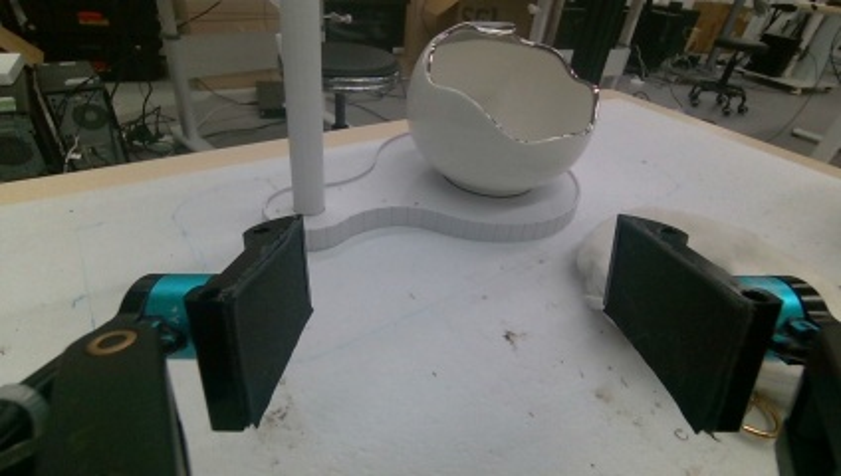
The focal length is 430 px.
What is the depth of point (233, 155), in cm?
35.7
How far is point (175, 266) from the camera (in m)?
0.241
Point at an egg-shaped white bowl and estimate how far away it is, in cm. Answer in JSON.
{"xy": [500, 104], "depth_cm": 35.5}
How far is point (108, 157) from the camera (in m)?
1.345
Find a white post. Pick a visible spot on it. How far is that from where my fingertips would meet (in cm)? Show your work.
Where the fingertips would meet: at (457, 266), depth ≈ 11.4 cm
White post: at (298, 46), depth ≈ 21.6 cm
Ahead = object depth - fingertip depth = 21.6 - 11.4 = 10.2 cm
Right of the fingertips ≈ -7.1 cm
Down from the fingertips ≈ -10.4 cm
Straight-line distance = sqrt(ahead^2 + right^2 + down^2) = sqrt(10.2^2 + (-7.1)^2 + (-10.4)^2) = 16.2 cm
